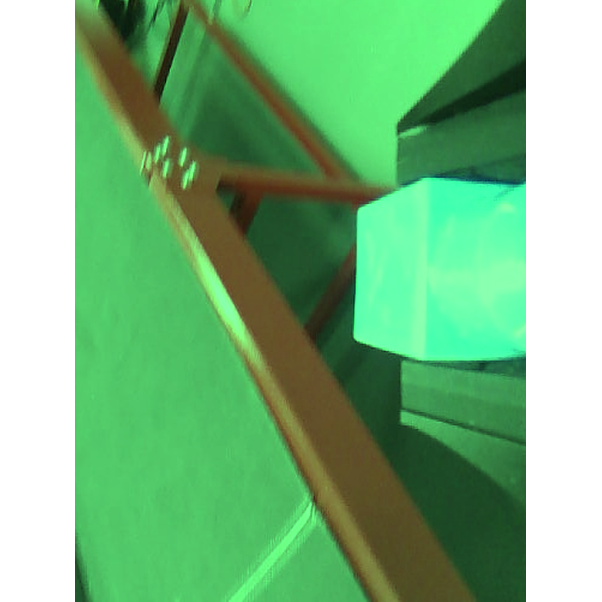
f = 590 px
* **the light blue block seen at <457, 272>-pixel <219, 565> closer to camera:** light blue block seen at <457, 272>
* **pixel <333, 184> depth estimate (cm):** 125.4
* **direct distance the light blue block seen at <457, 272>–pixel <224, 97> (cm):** 221.5
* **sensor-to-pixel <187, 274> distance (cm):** 89.0
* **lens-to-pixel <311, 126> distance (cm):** 180.7
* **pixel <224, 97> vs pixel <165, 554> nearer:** pixel <165, 554>
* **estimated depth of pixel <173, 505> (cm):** 96.5
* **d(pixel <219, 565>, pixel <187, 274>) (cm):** 41.4
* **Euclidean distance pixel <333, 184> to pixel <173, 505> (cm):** 69.3
